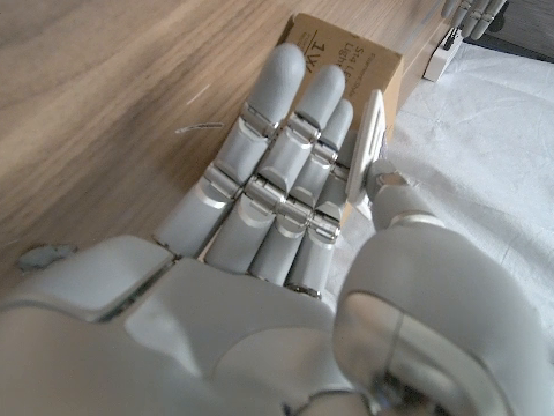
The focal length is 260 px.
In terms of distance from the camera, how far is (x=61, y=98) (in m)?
0.111

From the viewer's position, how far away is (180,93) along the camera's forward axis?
0.152 m

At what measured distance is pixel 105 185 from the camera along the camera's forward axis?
0.144 metres

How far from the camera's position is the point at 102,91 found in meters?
0.121

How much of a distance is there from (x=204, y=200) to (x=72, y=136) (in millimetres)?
75

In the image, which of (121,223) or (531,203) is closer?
(121,223)

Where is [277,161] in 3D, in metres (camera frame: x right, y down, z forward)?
(0.001, -0.017, 0.100)

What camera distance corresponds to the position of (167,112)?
15.2 centimetres

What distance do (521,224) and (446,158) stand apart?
0.217 meters

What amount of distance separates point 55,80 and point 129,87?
2.8cm

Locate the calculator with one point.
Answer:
(371,136)

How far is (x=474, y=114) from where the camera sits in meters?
0.697

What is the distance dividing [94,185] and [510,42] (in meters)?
2.440

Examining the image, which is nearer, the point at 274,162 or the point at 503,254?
the point at 274,162

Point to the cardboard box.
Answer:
(338,58)

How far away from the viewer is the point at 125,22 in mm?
115

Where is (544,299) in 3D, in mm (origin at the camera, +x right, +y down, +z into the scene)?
(549, 174, 479)

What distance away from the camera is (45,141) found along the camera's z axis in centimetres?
11.4

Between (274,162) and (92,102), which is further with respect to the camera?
(92,102)
